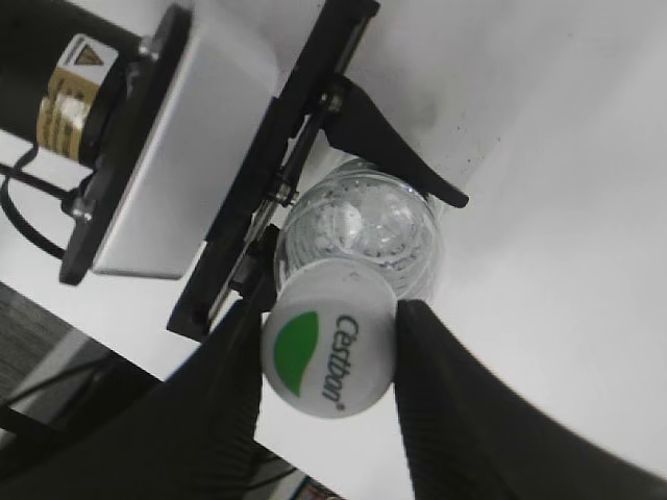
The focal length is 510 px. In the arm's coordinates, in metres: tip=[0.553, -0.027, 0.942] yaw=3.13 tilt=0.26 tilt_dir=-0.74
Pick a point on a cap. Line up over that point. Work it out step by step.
Cap: at (328, 353)
Where the gripper would land: (331, 338)
Error right in the image ≈ 0.001 m
Error up in the image ≈ 0.002 m
Image right, in the arm's axes = (cos(yaw), sin(yaw)) = (cos(3.13), sin(3.13)) = (-1.000, 0.012)
Image up, in the arm's axes = (-sin(yaw), cos(yaw)) = (-0.012, -1.000)
Move = error right × image right + error up × image up = 0.001 × (-1.000, 0.012) + 0.002 × (-0.012, -1.000) = (-0.001, -0.002) m
Target = tip + move = (0.553, -0.027) + (-0.001, -0.002) = (0.552, -0.029) m
Length of the move = √((-0.001)² + (-0.002)²) = 0.002 m
Lined up before the move (within 0.02 m)? 0.002 < 0.02, so yes
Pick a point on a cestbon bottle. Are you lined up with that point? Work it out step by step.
Cestbon bottle: at (360, 234)
Where the gripper would land: (331, 338)
Error right in the image ≈ 0.000 m
Error up in the image ≈ 0.010 m
Image right, in the arm's axes = (cos(yaw), sin(yaw)) = (cos(3.13), sin(3.13)) = (-1.000, 0.012)
Image up, in the arm's axes = (-sin(yaw), cos(yaw)) = (-0.012, -1.000)
Move = error right × image right + error up × image up = 0.000 × (-1.000, 0.012) + 0.010 × (-0.012, -1.000) = (0.000, -0.010) m
Target = tip + move = (0.553, -0.027) + (0.000, -0.010) = (0.553, -0.037) m
Length of the move = √(0.000² + (-0.010)²) = 0.010 m
Lined up (within 0.02 m)? 0.010 < 0.02, so yes
